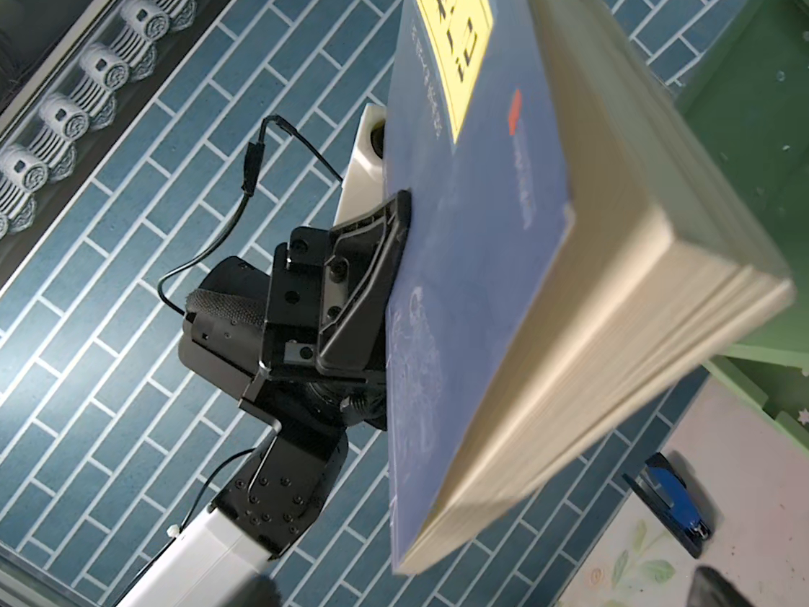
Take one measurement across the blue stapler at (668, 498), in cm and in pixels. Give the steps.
Real span ≈ 12.5 cm
Edges: (643, 467), (704, 543)
Apparent span = sqrt((704 - 643)^2 + (543 - 467)^2) = 97 px
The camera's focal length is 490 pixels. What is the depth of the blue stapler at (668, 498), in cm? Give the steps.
Distance = focal length * real span / apparent span = 490 * 12.5 / 97 = 63.1 cm
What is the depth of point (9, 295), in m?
0.624
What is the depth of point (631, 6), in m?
0.638
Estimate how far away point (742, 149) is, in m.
0.295
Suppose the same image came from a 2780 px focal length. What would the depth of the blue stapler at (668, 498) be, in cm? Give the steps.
Distance = focal length * real span / apparent span = 2780 * 12.5 / 97 = 358.2 cm
